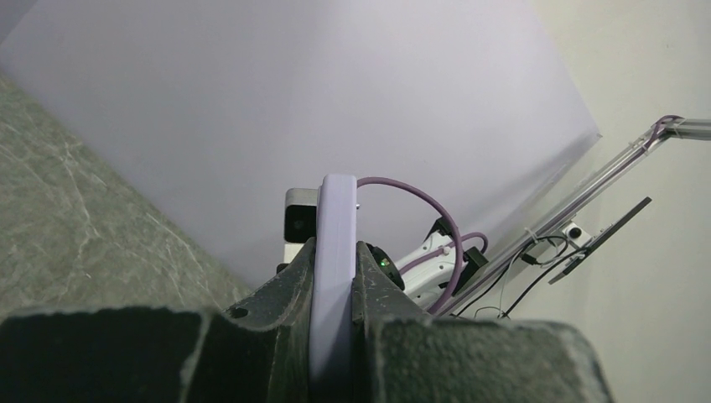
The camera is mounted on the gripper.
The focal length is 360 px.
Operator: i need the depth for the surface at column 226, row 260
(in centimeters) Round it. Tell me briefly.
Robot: The distance from the camera to the surface at column 226, row 260 is 79 cm.
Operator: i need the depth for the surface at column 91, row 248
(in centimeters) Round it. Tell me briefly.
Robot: The distance from the camera to the surface at column 91, row 248 is 52 cm.
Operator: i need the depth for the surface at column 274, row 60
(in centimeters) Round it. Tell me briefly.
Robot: The distance from the camera to the surface at column 274, row 60 is 71 cm.
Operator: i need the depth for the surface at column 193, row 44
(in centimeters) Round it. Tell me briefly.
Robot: The distance from the camera to the surface at column 193, row 44 is 69 cm.
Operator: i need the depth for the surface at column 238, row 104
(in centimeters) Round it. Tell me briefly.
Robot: The distance from the camera to the surface at column 238, row 104 is 72 cm.
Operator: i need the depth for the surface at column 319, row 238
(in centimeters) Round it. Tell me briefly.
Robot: The distance from the camera to the surface at column 319, row 238 is 11 cm.
